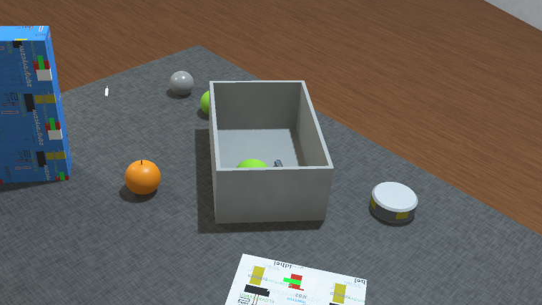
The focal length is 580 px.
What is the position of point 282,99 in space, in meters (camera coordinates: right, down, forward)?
(0.025, -0.112, 1.240)

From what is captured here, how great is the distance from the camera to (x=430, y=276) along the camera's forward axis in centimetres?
96.7

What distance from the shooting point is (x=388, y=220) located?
1.061m

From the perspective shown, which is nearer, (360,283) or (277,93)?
(360,283)

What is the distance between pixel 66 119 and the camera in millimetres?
1259

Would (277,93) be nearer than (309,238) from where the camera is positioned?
No

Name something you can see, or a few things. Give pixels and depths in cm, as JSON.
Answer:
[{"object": "ball", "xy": [181, 83], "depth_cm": 133.6}, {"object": "box", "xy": [2, 105], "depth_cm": 98.2}, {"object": "can", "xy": [393, 202], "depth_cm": 106.0}]

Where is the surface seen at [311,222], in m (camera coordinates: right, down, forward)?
(0.073, 0.127, 1.052)

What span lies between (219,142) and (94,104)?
32.1 centimetres

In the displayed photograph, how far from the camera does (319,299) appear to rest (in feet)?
2.988

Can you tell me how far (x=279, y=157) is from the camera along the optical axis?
3.934 ft

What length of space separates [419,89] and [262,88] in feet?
5.932

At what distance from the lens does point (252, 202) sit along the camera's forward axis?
1.012 m

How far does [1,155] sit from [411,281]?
75.3 cm

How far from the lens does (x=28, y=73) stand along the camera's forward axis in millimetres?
955

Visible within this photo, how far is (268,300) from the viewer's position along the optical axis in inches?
35.53

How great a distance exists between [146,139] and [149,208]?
0.217 m
